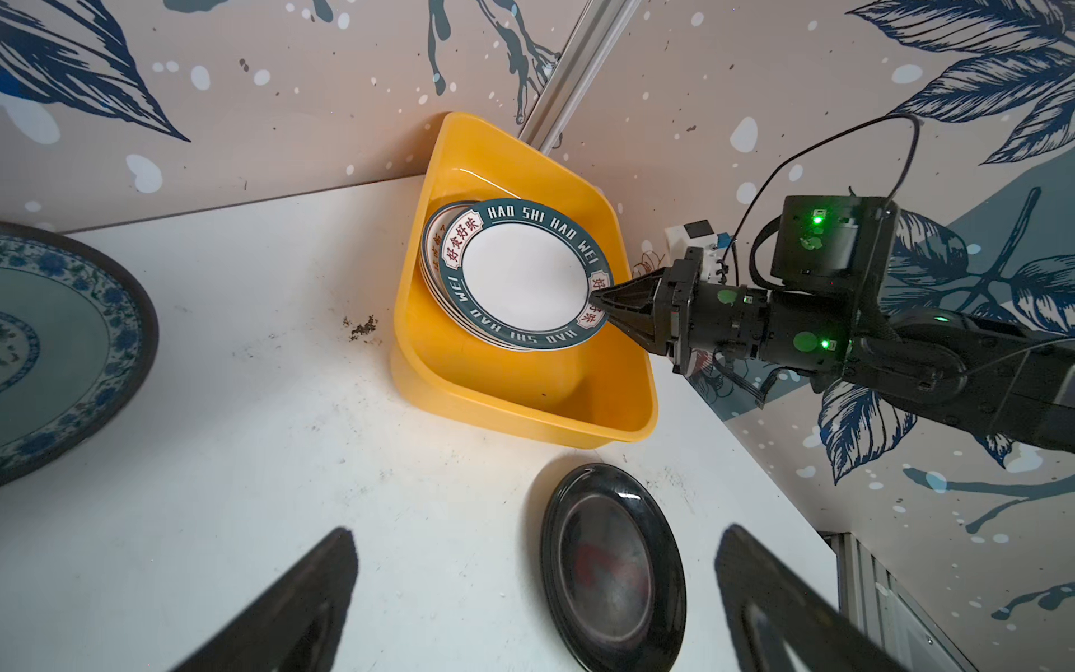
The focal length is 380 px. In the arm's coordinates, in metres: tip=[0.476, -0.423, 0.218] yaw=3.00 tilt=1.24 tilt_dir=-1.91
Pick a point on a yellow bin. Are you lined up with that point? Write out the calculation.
Yellow bin: pixel (576, 397)
Spot straight below the gripper: (364, 626)
Offset right in the picture ~ 0.164 m
Offset up in the picture ~ 0.189 m
Picture right, in the arm's axes = (cos(yaw), sin(yaw)) = (cos(3.00), sin(3.00)) = (-0.990, 0.141)
Picture up, in the arm's axes = (-sin(yaw), cos(yaw)) = (-0.141, -0.990)
Move = offset right * picture right + offset up * picture up = 0.164 * (-0.990, 0.141) + 0.189 * (-0.141, -0.990) = (-0.189, -0.164) m
Target = tip + move = (0.476, -0.423) + (-0.189, -0.164) = (0.287, -0.587) m
Distance to move = sqrt((-0.189)**2 + (-0.164)**2) = 0.250 m
Lined up (within 0.02 m)? 0.250 >= 0.02, so no
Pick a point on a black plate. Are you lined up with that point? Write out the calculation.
Black plate: pixel (613, 582)
Spot straight below the gripper: (364, 626)
Offset right in the picture ~ 0.189 m
Offset up in the picture ~ 0.034 m
Picture right, in the arm's axes = (cos(yaw), sin(yaw)) = (cos(3.00), sin(3.00)) = (-0.990, 0.141)
Picture up, in the arm's axes = (-sin(yaw), cos(yaw)) = (-0.141, -0.990)
Move = offset right * picture right + offset up * picture up = 0.189 * (-0.990, 0.141) + 0.034 * (-0.141, -0.990) = (-0.192, -0.007) m
Target = tip + move = (0.476, -0.423) + (-0.192, -0.007) = (0.284, -0.430) m
Distance to move = sqrt((-0.192)**2 + (-0.007)**2) = 0.192 m
Lined up (within 0.02 m)? 0.192 >= 0.02, so no
